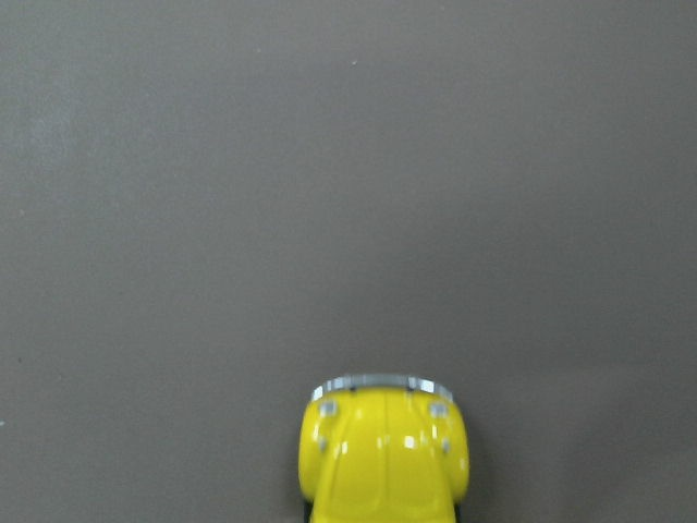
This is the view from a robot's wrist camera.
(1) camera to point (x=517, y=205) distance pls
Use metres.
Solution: 0.174
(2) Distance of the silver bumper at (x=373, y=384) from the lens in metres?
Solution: 0.164
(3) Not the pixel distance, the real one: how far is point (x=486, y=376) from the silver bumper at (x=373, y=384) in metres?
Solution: 0.037
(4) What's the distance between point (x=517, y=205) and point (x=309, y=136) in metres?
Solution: 0.077
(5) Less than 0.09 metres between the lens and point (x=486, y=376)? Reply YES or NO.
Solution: NO
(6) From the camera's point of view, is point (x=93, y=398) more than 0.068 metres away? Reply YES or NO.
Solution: YES
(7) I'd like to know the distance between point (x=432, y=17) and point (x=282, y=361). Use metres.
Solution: 0.135
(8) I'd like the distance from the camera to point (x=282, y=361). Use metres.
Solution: 0.167
